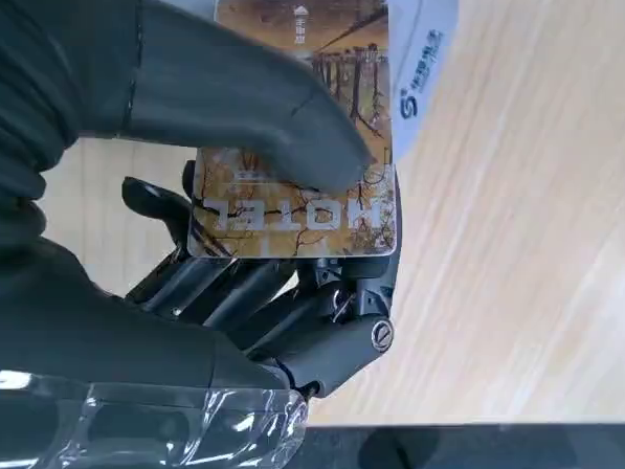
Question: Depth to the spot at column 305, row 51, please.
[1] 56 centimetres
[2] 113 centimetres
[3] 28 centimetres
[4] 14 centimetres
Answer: 4

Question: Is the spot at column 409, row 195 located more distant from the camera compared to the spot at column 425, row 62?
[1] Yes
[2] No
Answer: 1

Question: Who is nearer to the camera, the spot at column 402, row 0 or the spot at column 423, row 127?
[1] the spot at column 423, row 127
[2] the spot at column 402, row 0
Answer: 2

